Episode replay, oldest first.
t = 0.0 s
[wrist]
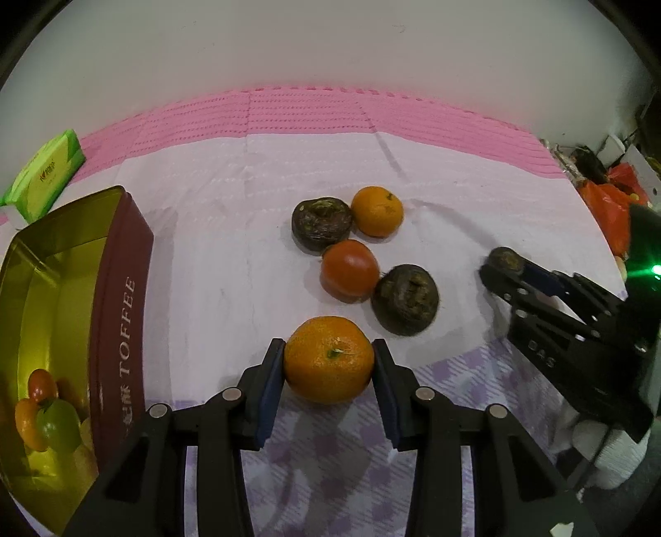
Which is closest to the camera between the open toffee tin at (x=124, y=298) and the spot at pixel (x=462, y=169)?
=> The open toffee tin at (x=124, y=298)
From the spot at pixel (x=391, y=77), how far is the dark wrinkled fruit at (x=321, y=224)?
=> 34.1 cm
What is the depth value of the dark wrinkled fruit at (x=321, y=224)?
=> 15.7 cm
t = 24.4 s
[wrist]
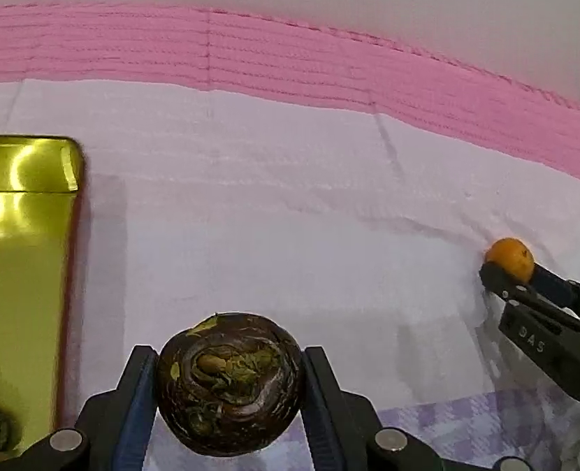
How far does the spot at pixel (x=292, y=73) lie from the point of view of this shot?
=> 37.2 cm
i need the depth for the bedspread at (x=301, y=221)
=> 27.4 cm
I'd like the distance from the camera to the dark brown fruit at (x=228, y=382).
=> 9.6 cm
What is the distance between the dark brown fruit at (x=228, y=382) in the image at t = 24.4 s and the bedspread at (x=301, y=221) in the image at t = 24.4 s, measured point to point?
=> 18.4 cm
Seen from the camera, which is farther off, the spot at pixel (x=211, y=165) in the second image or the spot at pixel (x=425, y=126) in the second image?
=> The spot at pixel (x=425, y=126) in the second image
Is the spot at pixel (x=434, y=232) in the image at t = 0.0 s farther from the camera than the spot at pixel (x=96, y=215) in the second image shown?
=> No
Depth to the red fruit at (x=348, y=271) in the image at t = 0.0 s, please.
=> 13.9 cm
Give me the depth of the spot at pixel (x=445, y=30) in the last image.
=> 45.6 cm
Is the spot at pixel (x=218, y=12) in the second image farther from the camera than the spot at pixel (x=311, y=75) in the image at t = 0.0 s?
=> Yes
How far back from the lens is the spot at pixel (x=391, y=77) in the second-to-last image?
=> 30.2 cm
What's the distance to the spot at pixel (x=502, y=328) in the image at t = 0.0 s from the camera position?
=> 15.6 cm
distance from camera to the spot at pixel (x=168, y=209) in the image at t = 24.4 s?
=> 25.0 cm
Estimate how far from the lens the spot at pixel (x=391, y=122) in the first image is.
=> 27.5 cm
